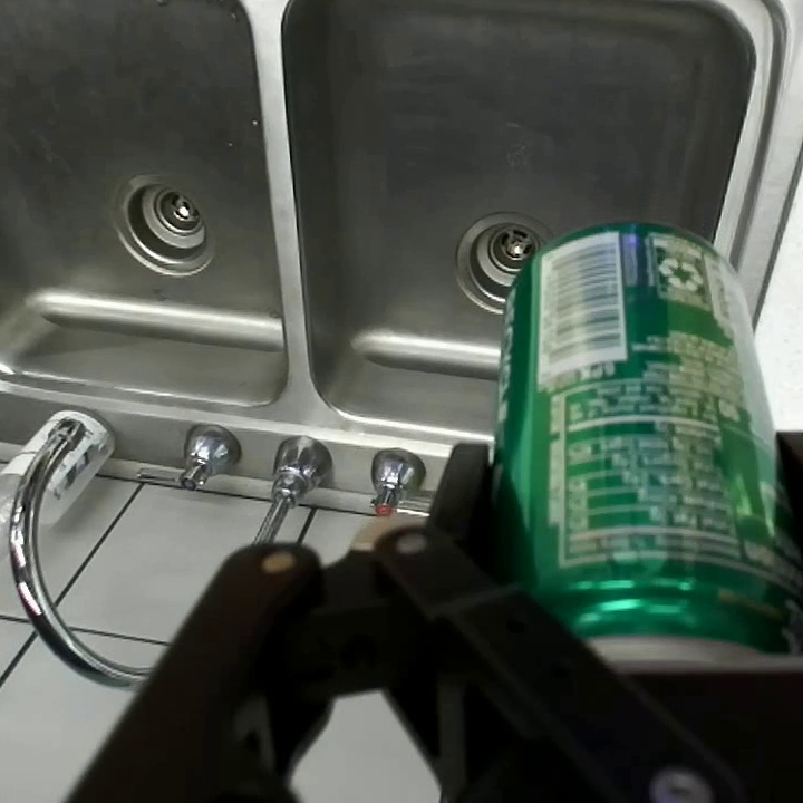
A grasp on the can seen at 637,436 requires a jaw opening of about 53 millimetres.
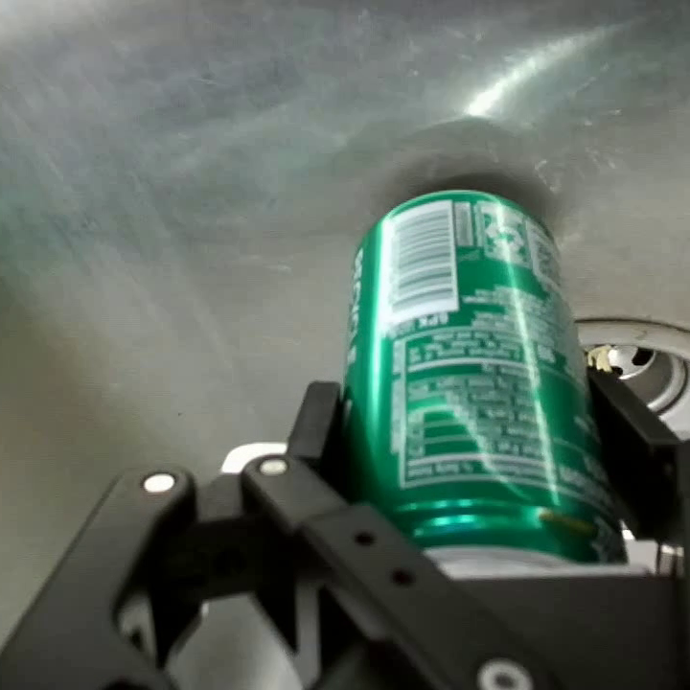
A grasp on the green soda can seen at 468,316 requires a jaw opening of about 53 millimetres.
